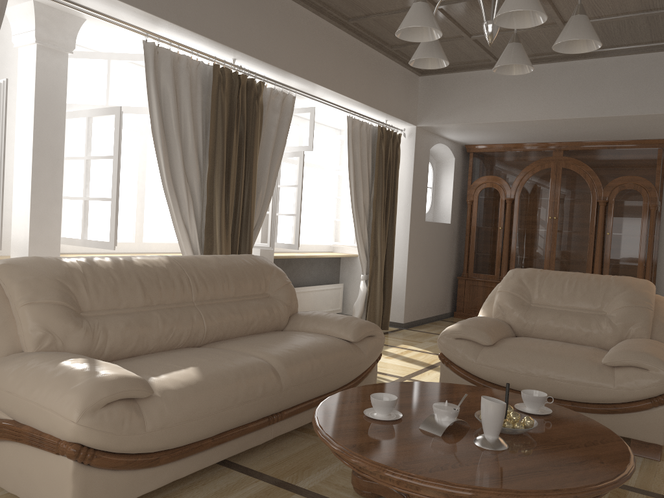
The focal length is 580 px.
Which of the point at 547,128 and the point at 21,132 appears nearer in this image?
the point at 21,132

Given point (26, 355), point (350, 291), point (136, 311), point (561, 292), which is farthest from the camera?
point (350, 291)

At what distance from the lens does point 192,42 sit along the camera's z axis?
390 centimetres

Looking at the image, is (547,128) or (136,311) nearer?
(136,311)

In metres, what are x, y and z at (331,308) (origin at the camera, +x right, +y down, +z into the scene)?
(0.00, 0.69, 6.73)

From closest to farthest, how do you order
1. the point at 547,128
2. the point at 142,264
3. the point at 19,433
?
the point at 19,433
the point at 142,264
the point at 547,128

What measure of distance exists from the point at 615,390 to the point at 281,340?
1798 millimetres

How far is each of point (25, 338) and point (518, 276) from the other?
10.1 ft

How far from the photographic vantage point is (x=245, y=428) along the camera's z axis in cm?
254

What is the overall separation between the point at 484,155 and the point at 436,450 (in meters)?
6.16

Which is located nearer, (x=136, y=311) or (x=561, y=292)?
(x=136, y=311)

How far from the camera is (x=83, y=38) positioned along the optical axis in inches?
156

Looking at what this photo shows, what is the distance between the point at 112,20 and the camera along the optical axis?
3.55 metres

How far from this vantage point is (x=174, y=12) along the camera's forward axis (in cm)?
354

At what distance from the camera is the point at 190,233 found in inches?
158

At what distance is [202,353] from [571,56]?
4.66 meters

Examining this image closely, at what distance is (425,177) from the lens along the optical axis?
6.77 m

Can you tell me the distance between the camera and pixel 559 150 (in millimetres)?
7003

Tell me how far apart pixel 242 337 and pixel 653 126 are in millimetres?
4778

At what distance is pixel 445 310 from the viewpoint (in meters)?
7.61

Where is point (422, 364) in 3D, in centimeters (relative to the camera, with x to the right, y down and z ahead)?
(76, 97, 483)

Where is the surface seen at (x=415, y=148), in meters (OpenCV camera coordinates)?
(0.95, -1.14, 6.51)

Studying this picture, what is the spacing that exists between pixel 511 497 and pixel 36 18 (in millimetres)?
3467
